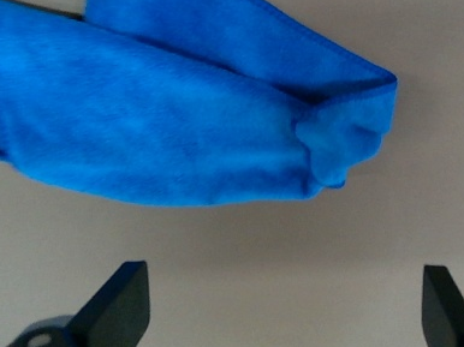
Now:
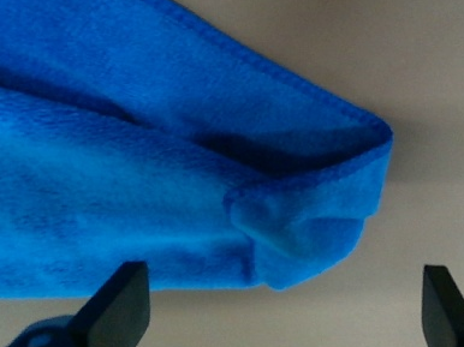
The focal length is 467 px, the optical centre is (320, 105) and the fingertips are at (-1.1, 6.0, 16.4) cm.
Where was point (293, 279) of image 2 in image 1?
[335, 168]
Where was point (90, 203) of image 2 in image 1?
[208, 129]
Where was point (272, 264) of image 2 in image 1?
[321, 161]
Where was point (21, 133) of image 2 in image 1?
[176, 76]
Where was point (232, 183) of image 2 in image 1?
[296, 110]
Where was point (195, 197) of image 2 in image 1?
[273, 122]
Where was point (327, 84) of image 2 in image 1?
[354, 49]
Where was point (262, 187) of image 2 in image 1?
[316, 107]
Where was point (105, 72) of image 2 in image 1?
[222, 41]
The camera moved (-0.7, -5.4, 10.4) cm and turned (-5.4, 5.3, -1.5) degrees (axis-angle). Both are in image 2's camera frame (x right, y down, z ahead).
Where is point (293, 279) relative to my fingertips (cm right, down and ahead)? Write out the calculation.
Match in image 1: (335, 168)
Lens distortion: small
Without the rotation = (335, 168) rotated by (5.4, -5.3, 1.5) degrees = (291, 123)
Disparity in y = 123 - 279 = -156 px
Pixels from centre = 123 - 105 = 18 px
Depth = (focal length * move down - pixels from centre * move ahead) / disparity = (467 * (-5.4) - 18 * 10.4) / (-156) = (-2521.8 - 187.2) / (-156) = -2709 / (-156) = 17.4 cm
Right of the camera = (x - centre x) * depth / focal length = (293 - 320) * 17.4 / 467 = -1.0 cm
Down from the camera = (y - centre y) * depth / focal length = (279 - 105) * 17.4 / 467 = 6.5 cm
From the fingertips = (right, down, depth) - fingertips = (-1.0, 6.5, 17.4) - (-1.1, 6.0, 16.4) = (0.1, 0.5, 1.0) cm
Between the fingers? maybe
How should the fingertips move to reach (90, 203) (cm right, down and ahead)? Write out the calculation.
Match in image 1: (208, 129)
Lens distortion: small
Without the rotation = (208, 129) rotated by (5.4, -5.3, 1.5) degrees = (161, 81)
Disparity in y = 81 - 203 = -122 px
Pixels from centre = 81 - 105 = -24 px
Depth = (focal length * move down - pixels from centre * move ahead) / disparity = (467 * (-5.4) - (-24) * 10.4) / (-122) = (-2521.8 - (-249.6)) / (-122) = -2272.2 / (-122) = 18.6 cm
Right of the camera = (x - centre x) * depth / focal length = (90 - 320) * 18.6 / 467 = -9.2 cm
Down from the camera = (y - centre y) * depth / focal length = (203 - 105) * 18.6 / 467 = 3.9 cm
From the fingertips = (right, down, depth) - fingertips = (-9.2, 3.9, 18.6) - (-1.1, 6.0, 16.4) = (-8.1, -2.1, 2.2) cm
Between the fingers? no
